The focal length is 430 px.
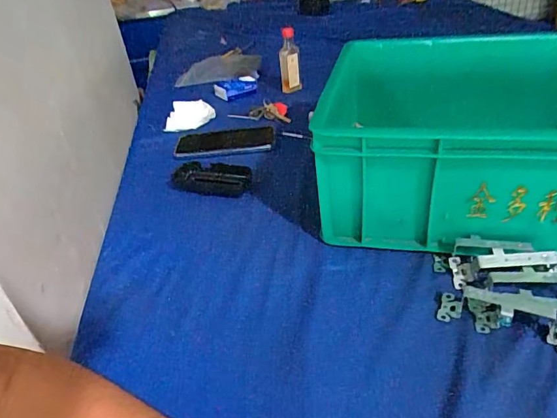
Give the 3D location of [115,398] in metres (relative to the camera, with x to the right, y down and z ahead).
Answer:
(-0.111, 0.128, 0.294)

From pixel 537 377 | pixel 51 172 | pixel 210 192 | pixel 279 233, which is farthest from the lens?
pixel 51 172

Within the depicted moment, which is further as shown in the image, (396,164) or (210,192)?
(210,192)

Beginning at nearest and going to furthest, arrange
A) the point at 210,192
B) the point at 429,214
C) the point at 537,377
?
the point at 537,377, the point at 429,214, the point at 210,192

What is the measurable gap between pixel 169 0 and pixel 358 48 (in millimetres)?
1233

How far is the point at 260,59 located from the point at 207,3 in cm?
61.7

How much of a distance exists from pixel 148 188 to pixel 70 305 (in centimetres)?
50.4

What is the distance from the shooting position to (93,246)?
1038mm

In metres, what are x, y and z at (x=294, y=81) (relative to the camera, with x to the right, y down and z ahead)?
(0.033, -0.258, 0.881)

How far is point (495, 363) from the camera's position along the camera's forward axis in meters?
0.35

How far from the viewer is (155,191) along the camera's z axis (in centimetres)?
61.2

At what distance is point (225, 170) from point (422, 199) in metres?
0.28

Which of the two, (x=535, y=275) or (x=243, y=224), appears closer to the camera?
(x=535, y=275)

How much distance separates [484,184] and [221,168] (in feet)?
1.14

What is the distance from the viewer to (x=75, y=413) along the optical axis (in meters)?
0.28

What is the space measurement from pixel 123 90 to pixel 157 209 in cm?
88.1

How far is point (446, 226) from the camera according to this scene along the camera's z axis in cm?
44.2

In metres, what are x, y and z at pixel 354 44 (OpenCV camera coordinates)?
(0.104, -0.224, 0.592)

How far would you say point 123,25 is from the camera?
148.0cm

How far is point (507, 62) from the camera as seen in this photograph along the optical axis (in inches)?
21.94

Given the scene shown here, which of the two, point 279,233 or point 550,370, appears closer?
point 550,370

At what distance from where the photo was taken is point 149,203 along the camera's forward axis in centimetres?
59.1

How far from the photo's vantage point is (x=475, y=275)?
0.42m
